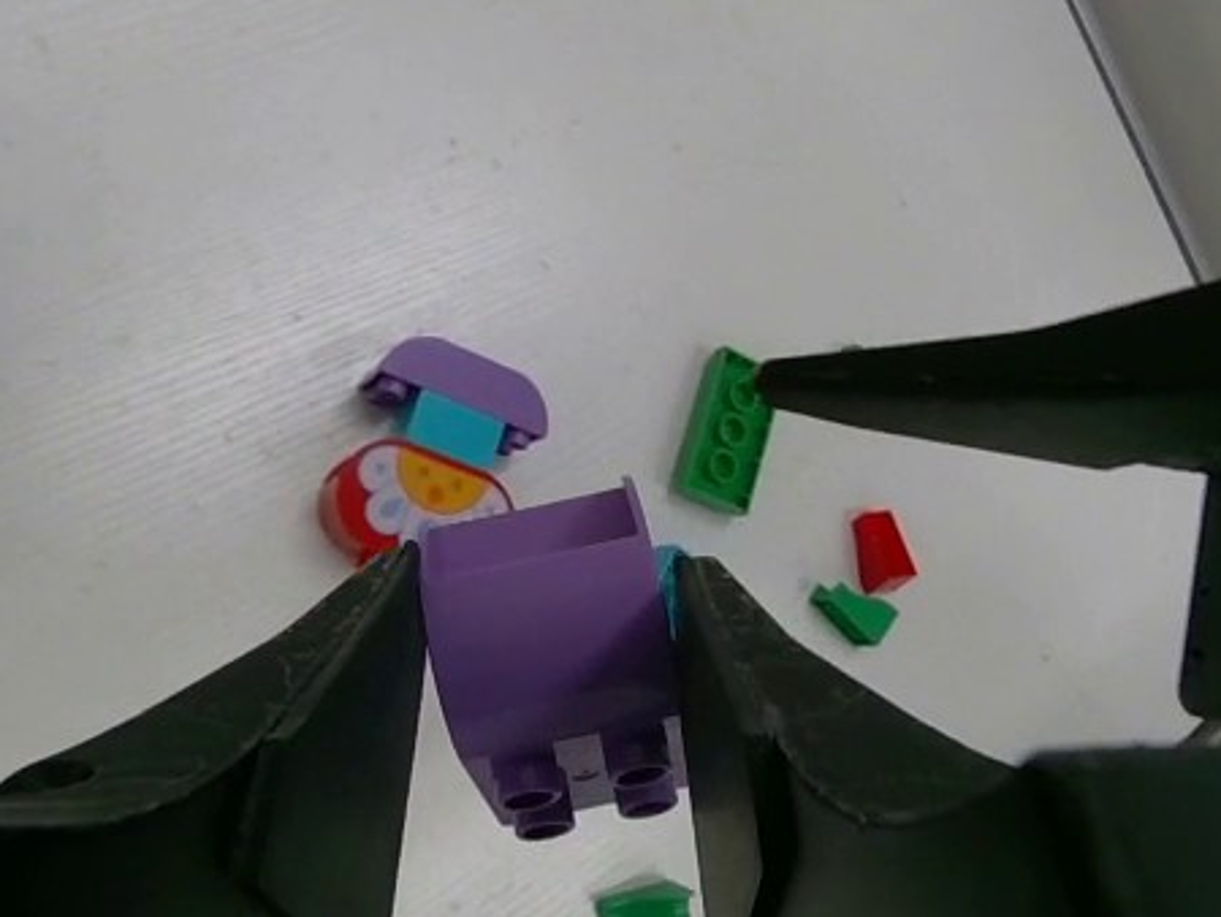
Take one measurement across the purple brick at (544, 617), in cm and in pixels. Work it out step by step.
True span ≈ 4.5 cm
Edge pixels: (520, 510), (586, 806)
Span in the image = √((586 − 520)² + (806 − 510)²) = 303 px
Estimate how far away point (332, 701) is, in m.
0.09
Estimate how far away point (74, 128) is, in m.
0.35
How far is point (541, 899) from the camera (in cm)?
38.6
